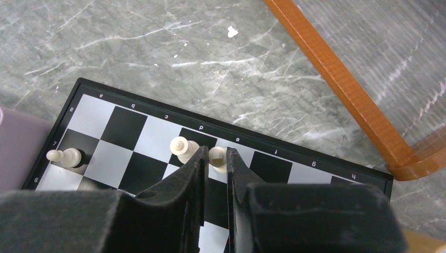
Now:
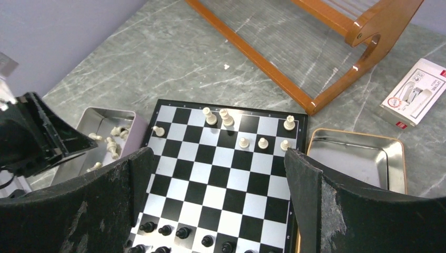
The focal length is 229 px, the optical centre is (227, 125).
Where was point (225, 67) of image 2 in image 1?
[230, 33]
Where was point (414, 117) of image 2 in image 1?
out of view
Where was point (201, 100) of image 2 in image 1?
[171, 95]
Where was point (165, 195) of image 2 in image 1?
out of view
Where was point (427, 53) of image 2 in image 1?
out of view
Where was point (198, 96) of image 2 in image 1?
[166, 84]
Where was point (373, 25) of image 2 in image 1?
out of view
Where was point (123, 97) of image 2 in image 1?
[10, 56]
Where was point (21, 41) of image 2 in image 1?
out of view
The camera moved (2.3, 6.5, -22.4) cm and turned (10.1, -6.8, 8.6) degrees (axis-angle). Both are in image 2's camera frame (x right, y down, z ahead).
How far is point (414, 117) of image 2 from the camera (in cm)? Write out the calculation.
Same point in image 1: out of view, so can't triangulate
Depth by eye: about 32.4 cm
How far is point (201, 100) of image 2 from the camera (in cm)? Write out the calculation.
Same point in image 1: (171, 95)
Lens distortion: small
Corrected for the turn = (171, 95) rotated by (-10.1, 6.8, -8.6) degrees = (199, 142)
Disparity in y = 142 - 100 = 42 px
Pixels from centre = 142 - 125 = 17 px
Depth = (focal length * move down - pixels from centre * move ahead) / disparity = (229 * 6.5 - 17 * (-22.4)) / 42 = (1488.5 - (-380.8)) / 42 = 1869.3 / 42 = 44.5 cm
